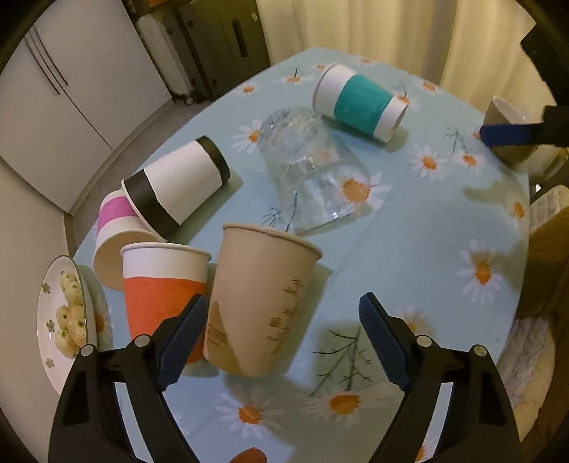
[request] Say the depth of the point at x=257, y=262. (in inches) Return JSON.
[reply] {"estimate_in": 4.7}
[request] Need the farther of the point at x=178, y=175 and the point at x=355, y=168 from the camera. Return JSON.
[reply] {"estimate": "point at x=355, y=168"}
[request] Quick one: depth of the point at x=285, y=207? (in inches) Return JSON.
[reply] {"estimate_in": 8.1}
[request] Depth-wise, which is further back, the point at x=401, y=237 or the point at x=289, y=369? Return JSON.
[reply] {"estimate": "point at x=401, y=237"}
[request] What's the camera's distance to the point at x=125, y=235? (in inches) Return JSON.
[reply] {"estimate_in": 5.6}
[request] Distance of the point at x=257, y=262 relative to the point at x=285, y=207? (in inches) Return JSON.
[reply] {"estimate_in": 3.8}
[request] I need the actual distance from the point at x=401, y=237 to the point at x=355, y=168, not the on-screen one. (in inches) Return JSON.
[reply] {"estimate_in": 3.3}
